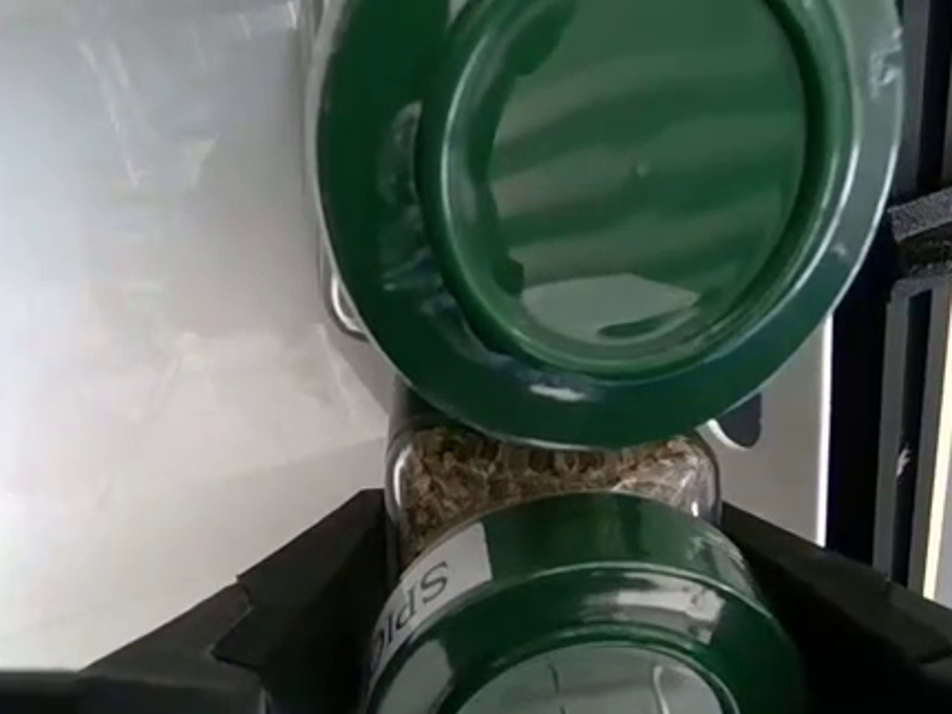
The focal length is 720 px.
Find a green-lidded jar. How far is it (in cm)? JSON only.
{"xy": [604, 160], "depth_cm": 5.5}
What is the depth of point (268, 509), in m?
0.177
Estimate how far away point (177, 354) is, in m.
0.158
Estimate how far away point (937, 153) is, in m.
0.165
